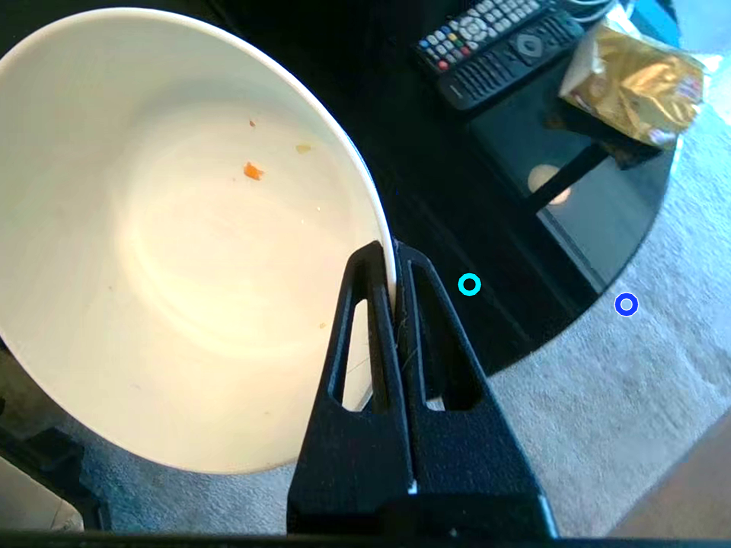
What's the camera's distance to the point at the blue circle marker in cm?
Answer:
99.2
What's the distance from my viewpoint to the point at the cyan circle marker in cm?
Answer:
47.0
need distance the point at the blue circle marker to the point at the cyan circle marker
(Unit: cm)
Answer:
67.4
